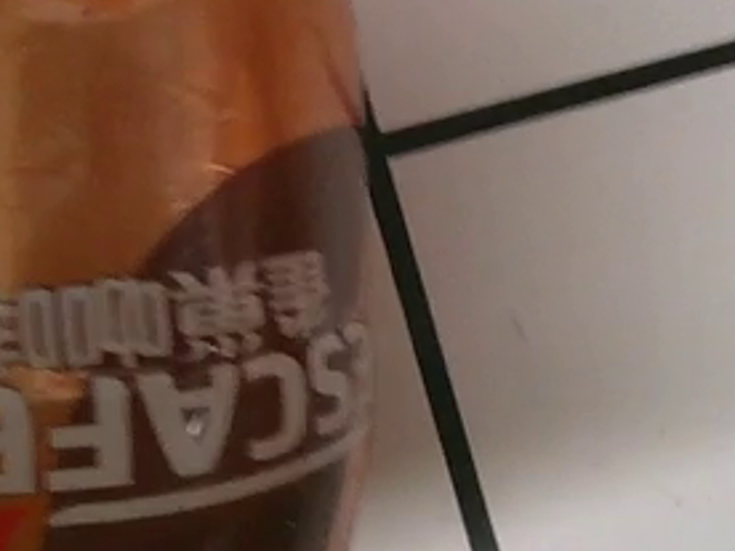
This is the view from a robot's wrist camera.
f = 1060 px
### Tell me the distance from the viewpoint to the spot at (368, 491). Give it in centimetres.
Looks like 14.7 cm.

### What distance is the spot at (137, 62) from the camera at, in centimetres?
8.8 cm, roughly.

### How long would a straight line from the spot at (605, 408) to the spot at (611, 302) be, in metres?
About 0.015 m apart.

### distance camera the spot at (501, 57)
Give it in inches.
Depth: 6.0 in.

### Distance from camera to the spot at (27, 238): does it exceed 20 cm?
no

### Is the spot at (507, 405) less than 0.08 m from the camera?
no

